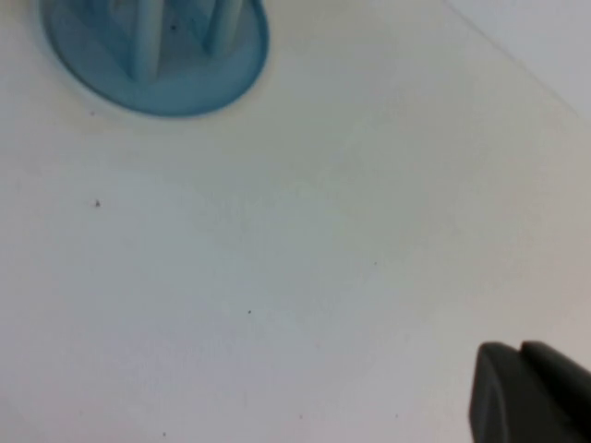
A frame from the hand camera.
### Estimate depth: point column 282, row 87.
50.4cm

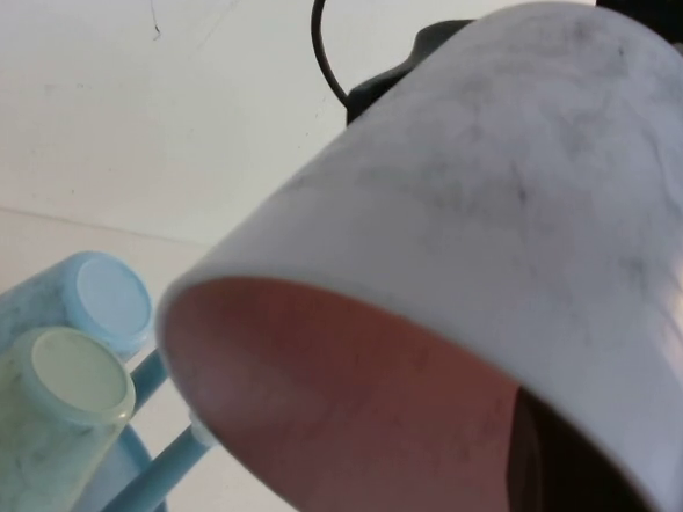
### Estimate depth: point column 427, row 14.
63.7cm

